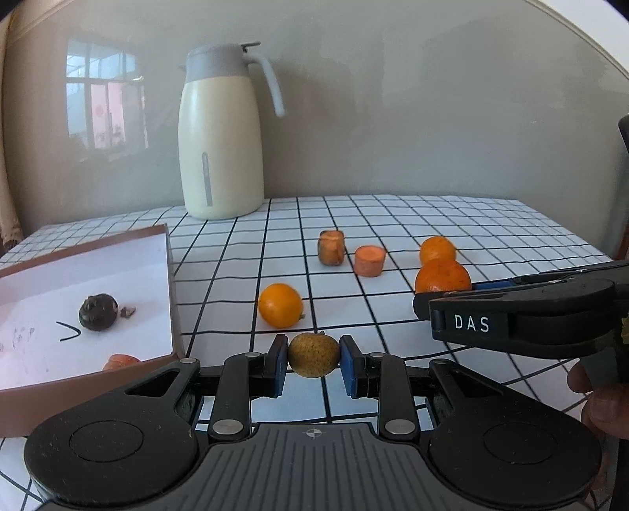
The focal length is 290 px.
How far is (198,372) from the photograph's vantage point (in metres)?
0.091

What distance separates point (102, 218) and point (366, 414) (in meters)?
0.585

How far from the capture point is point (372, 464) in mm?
49

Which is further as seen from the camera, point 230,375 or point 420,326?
point 420,326

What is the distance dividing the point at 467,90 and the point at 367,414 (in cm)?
60.7

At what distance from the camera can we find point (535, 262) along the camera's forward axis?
30.7 cm

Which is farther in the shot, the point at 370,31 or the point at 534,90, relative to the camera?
the point at 534,90

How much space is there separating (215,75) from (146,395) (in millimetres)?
412

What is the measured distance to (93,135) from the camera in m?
0.423

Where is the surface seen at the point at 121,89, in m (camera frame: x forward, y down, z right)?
(0.392, -0.349, -0.370)

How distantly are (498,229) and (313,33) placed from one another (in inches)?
18.13

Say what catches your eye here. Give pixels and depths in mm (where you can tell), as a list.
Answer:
- cream jug (220,130): 363 mm
- white tabletop (392,220): 417 mm
- dark round fruit (98,313): 195 mm
- kumquat (280,306): 208 mm
- plain grey wall (432,98): 464 mm
- brown box (167,275)

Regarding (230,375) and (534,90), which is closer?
(230,375)

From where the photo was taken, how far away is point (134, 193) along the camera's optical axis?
496 mm

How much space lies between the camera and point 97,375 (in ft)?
0.377

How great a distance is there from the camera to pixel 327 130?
48.4cm

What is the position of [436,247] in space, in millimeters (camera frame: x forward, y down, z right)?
(275, -24, 122)

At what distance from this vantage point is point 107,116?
0.411m
